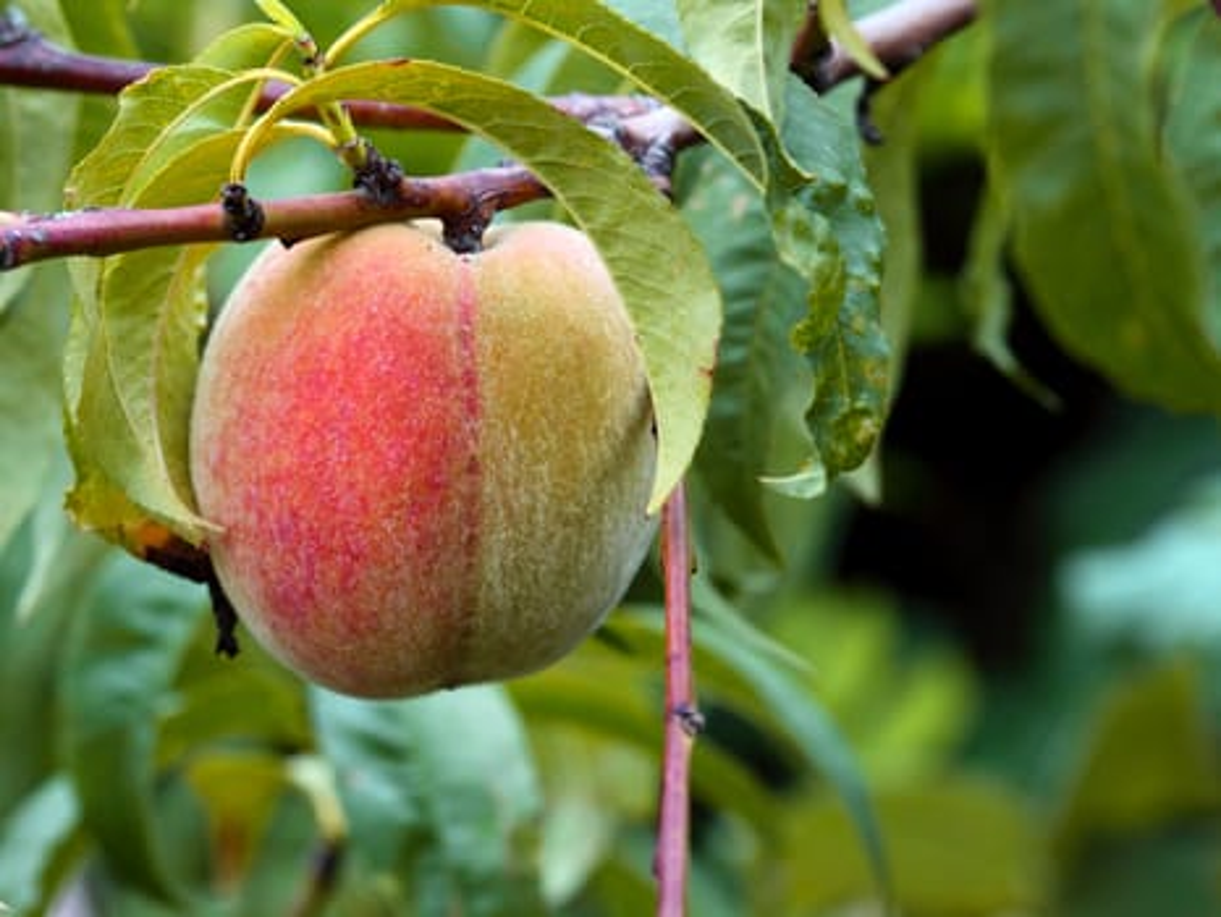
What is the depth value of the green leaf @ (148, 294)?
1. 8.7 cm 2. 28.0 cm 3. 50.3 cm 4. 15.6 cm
3. 50.3 cm
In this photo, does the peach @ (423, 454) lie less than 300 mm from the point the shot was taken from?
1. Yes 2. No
2. No
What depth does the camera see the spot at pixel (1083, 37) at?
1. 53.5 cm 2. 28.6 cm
1. 53.5 cm
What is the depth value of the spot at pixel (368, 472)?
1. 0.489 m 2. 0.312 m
1. 0.489 m
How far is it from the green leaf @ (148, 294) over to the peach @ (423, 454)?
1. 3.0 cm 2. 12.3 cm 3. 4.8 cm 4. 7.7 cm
3. 4.8 cm
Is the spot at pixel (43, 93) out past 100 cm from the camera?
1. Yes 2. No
2. No
